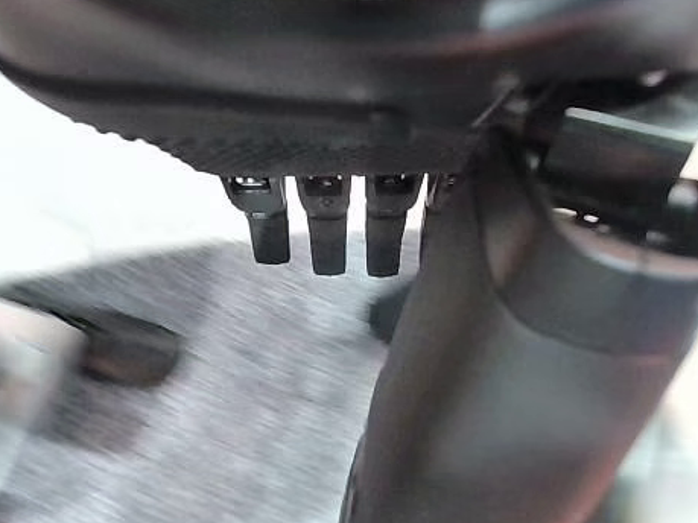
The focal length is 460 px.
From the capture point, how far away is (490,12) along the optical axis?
0.05 metres

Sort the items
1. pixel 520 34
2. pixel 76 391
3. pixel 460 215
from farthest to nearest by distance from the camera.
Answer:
pixel 76 391 > pixel 460 215 > pixel 520 34

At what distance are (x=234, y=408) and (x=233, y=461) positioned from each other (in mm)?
60

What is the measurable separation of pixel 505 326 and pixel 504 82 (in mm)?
30

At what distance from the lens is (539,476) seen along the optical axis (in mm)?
67

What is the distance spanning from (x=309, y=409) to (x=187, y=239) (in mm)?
248

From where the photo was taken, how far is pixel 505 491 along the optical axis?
0.07 meters

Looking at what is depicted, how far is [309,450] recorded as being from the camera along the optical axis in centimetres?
55.3

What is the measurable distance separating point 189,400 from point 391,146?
51.6cm

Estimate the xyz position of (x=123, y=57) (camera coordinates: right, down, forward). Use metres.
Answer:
(-0.024, -0.022, 0.052)

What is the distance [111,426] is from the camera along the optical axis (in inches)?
19.22

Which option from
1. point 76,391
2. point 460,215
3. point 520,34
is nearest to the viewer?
point 520,34

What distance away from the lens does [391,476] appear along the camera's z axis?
84 millimetres

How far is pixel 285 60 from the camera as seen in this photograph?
2.05 inches

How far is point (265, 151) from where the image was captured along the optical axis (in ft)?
0.24

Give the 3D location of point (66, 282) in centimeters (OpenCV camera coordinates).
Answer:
(-29.3, 2.2, 48.2)

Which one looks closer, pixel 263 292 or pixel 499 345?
pixel 499 345

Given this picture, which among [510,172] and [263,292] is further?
[263,292]

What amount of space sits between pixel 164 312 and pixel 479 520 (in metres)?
0.49

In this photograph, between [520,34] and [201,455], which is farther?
[201,455]

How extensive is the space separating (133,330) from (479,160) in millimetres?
488

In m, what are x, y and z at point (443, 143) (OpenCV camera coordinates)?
(0.014, -0.017, 0.067)

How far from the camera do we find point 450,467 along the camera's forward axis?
72 mm
